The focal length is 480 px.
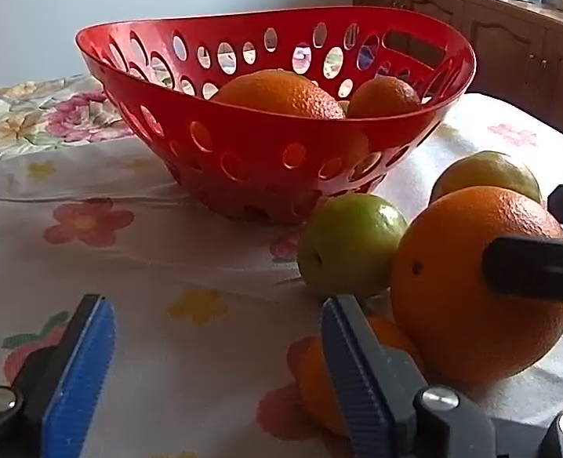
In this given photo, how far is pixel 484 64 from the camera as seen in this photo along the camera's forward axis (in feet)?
5.051

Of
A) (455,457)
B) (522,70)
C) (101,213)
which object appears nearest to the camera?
(455,457)

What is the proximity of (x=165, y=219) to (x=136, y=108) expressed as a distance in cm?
8.6

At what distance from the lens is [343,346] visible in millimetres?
98

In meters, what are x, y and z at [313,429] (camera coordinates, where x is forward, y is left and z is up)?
(0.176, -0.014, -0.078)

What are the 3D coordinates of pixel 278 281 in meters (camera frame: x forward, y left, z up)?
(0.244, 0.001, -0.027)

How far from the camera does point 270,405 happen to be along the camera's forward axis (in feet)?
0.602

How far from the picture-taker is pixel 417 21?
0.324m

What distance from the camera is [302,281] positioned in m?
0.245

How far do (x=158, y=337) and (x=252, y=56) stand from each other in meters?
0.257

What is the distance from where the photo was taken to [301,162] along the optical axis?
0.699ft

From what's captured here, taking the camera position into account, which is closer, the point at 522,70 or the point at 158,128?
the point at 158,128

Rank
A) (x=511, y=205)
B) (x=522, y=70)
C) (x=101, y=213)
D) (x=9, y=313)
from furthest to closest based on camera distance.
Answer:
(x=522, y=70), (x=101, y=213), (x=9, y=313), (x=511, y=205)

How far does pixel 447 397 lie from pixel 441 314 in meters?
0.086

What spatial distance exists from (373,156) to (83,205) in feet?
0.594

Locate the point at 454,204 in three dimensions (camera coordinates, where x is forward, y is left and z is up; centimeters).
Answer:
(17.5, -6.6, 0.8)

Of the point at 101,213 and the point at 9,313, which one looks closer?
the point at 9,313

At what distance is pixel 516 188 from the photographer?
22.7cm

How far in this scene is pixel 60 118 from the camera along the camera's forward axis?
101.3 centimetres

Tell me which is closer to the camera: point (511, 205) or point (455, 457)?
point (455, 457)

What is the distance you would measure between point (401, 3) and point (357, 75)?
1.761 m

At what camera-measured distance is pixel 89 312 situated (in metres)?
0.103

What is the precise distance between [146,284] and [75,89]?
3.523 feet
